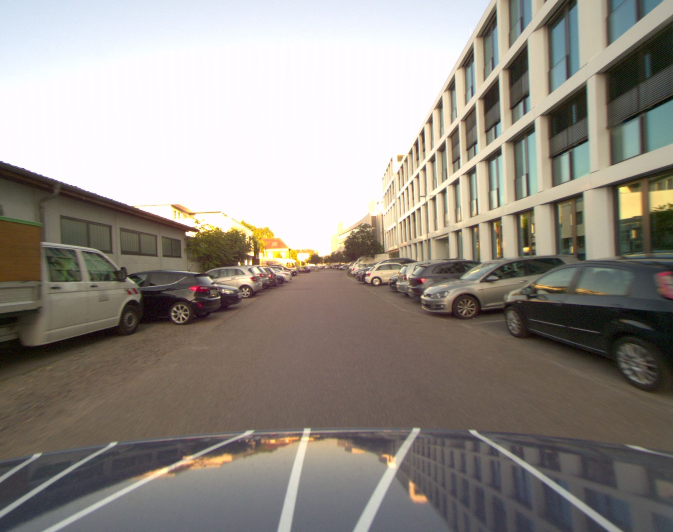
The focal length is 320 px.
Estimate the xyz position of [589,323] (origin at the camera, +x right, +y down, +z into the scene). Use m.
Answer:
(3.29, 0.76, 4.57)

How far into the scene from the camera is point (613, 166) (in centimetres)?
1044

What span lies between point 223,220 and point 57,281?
4075 centimetres

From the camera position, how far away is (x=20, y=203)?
7399 mm

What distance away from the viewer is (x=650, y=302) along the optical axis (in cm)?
390

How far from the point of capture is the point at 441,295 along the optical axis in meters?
8.77

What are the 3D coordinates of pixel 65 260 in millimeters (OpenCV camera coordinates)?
(-4694, -91, 5161)

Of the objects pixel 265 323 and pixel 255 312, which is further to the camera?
pixel 255 312

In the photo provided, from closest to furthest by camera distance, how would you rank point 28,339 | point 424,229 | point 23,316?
point 23,316, point 28,339, point 424,229

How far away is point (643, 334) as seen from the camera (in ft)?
12.4

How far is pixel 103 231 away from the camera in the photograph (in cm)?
1069

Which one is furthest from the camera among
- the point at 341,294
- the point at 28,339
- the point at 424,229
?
the point at 424,229

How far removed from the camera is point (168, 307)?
7905 mm

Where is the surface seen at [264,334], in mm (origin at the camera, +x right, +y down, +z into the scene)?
(-1782, 1642, 7632)

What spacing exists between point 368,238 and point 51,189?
106ft

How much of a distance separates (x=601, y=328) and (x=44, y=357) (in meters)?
8.75

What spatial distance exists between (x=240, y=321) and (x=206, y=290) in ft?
4.78

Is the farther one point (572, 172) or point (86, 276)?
point (572, 172)

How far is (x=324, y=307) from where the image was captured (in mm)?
12354

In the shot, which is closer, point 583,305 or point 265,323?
point 583,305

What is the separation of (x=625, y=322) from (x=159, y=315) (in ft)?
29.0

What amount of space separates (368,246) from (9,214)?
3414 centimetres

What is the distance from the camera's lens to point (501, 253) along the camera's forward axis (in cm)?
1778
